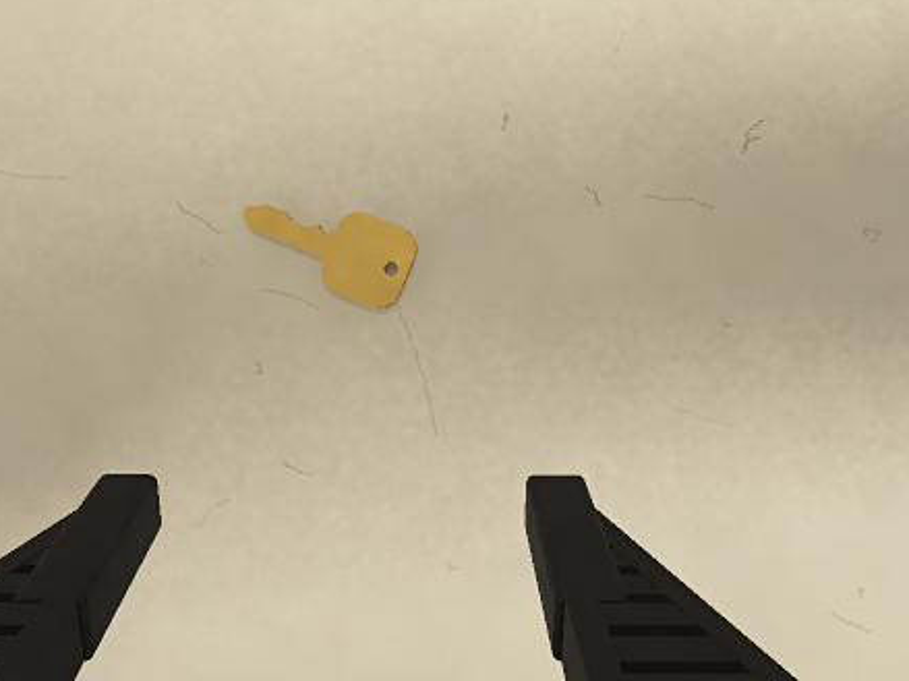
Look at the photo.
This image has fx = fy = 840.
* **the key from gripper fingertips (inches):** 5.0
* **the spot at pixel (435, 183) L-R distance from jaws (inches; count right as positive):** 0.6
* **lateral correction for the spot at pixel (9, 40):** left
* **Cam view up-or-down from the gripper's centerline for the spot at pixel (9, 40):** up
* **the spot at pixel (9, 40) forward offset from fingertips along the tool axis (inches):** 6.6
